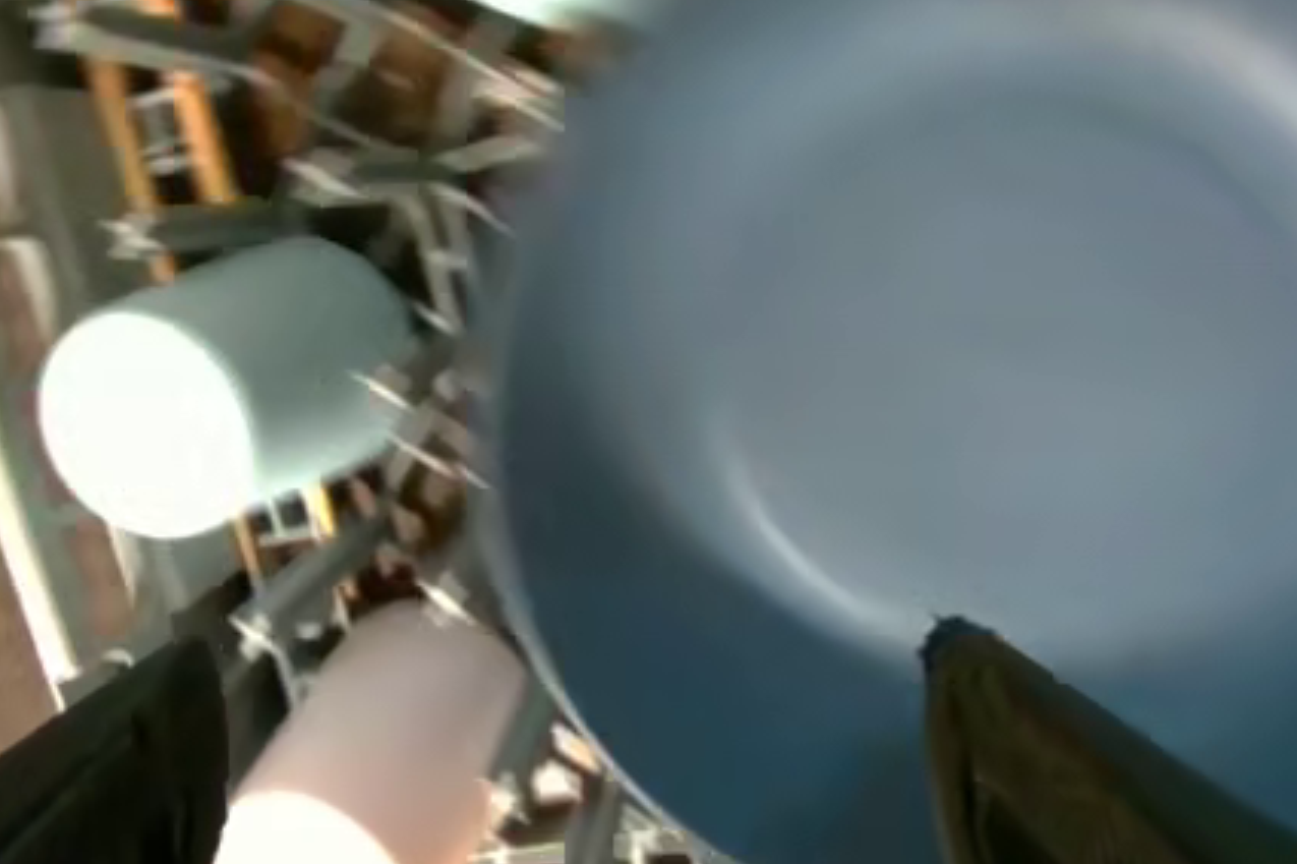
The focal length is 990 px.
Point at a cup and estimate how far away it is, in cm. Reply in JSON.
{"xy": [209, 410], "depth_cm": 22.8}
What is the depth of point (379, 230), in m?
0.316
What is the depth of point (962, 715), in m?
0.086
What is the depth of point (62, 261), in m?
0.286
